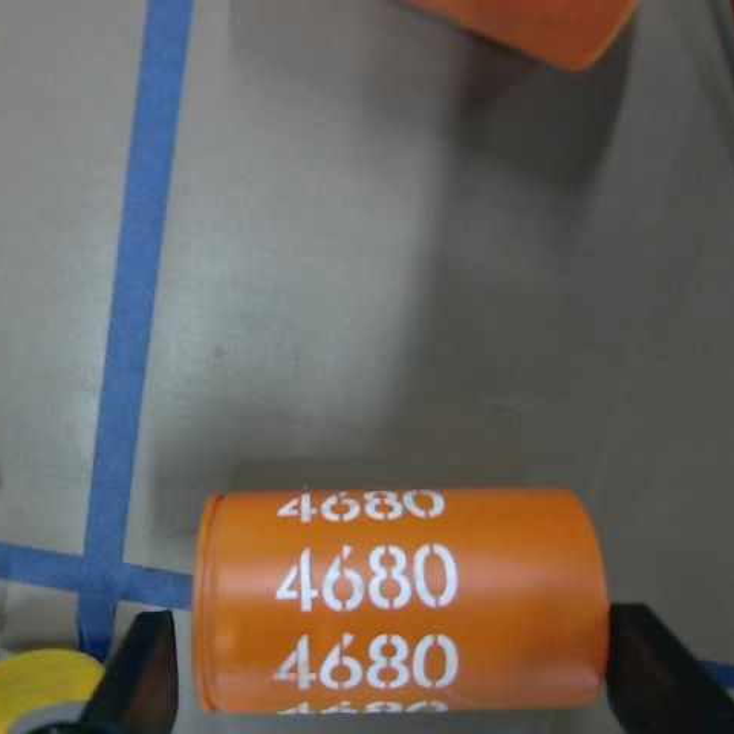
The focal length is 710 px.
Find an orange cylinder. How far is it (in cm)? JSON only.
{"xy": [419, 600], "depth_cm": 12.9}
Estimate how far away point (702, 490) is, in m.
0.178
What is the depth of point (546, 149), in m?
0.164
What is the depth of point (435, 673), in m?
0.132
